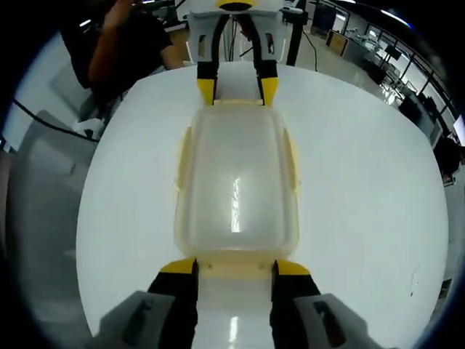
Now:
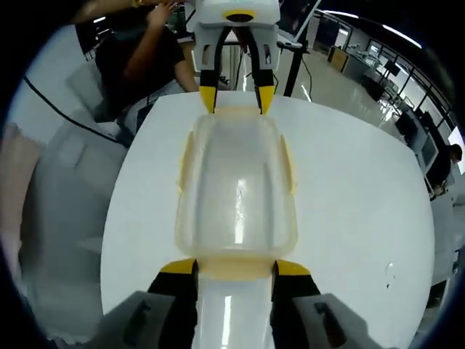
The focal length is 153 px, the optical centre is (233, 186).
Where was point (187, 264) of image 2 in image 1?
on the gripper
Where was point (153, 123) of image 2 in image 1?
[125, 110]
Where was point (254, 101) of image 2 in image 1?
[250, 70]
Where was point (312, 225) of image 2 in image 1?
[341, 238]
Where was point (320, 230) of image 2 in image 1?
[352, 245]
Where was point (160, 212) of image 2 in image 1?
[124, 228]
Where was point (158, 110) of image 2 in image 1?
[132, 95]
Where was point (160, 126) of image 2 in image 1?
[131, 112]
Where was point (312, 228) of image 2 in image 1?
[341, 243]
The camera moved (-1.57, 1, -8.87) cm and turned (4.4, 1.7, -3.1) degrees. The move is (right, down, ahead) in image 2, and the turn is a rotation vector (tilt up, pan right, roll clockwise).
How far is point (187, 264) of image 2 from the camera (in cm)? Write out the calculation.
In image 1: it moves with the camera, so can't triangulate
Depth by eye ≈ 9.2 cm
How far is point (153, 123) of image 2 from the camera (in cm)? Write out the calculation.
In image 1: (125, 110)
Lens distortion: too large to triangulate
Depth by eye ≈ 30.2 cm
